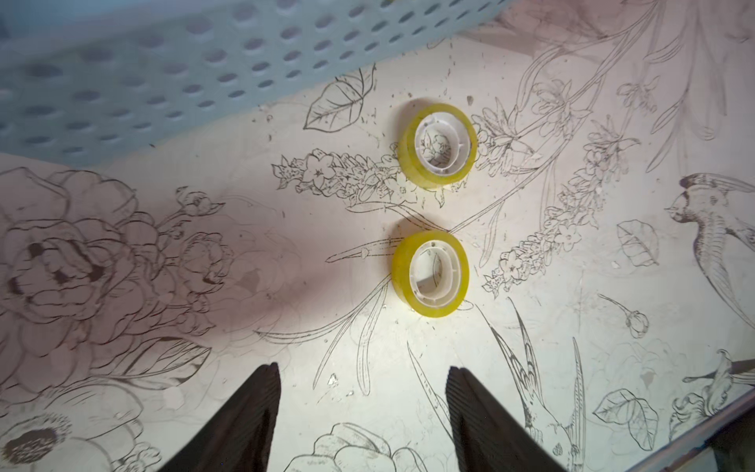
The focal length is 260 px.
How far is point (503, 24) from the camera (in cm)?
18.2
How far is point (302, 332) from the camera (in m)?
0.158
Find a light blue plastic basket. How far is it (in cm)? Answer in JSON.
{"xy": [92, 100], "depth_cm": 9.5}
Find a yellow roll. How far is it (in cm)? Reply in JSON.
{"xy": [431, 264], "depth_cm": 17.3}
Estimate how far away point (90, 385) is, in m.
0.138
